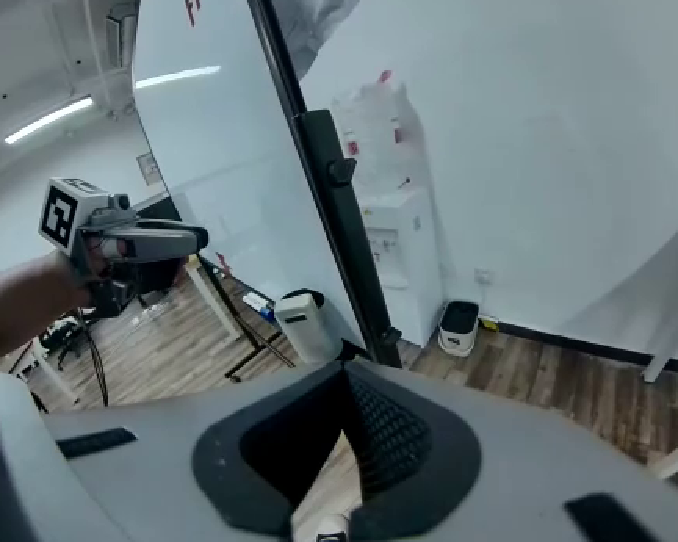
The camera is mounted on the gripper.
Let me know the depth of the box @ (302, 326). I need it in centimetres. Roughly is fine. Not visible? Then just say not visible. Approximately 33 centimeters.
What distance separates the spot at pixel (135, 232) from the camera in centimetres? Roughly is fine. Approximately 20 centimeters.
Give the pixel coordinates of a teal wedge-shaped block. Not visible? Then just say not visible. not visible
